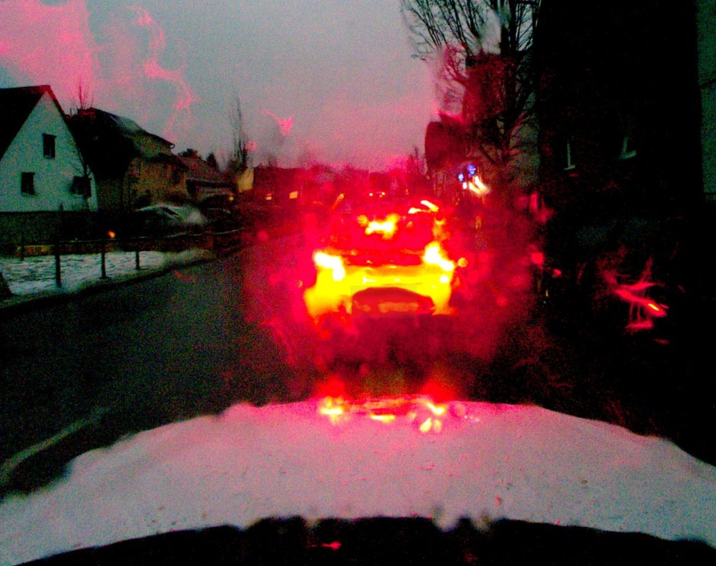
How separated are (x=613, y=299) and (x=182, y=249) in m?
15.9

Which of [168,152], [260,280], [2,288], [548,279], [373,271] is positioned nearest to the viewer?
[548,279]

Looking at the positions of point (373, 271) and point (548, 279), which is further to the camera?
point (373, 271)

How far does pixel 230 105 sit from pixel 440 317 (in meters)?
21.1

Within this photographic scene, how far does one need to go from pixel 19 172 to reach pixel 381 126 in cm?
3063

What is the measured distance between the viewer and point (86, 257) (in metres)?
17.1

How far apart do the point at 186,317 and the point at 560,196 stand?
43.0 ft

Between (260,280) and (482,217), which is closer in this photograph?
(260,280)

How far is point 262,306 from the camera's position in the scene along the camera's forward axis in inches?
324

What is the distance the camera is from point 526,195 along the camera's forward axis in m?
23.4

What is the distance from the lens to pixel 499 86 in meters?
9.14

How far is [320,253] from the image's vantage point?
6279mm

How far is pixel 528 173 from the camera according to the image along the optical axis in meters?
23.3

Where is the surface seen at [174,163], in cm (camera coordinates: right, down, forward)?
(-1977, -1276, 5463)

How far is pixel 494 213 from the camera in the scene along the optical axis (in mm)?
27810

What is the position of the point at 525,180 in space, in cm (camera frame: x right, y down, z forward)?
(782, -472, 2334)

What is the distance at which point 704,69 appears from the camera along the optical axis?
8.54 metres

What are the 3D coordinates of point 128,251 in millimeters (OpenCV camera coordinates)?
(-7829, -1094, 17816)

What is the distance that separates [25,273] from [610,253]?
14.4 meters

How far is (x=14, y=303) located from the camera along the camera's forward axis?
326 inches

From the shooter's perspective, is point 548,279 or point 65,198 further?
point 65,198

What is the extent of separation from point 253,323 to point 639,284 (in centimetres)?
495

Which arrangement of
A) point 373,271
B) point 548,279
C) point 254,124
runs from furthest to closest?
point 254,124 → point 373,271 → point 548,279
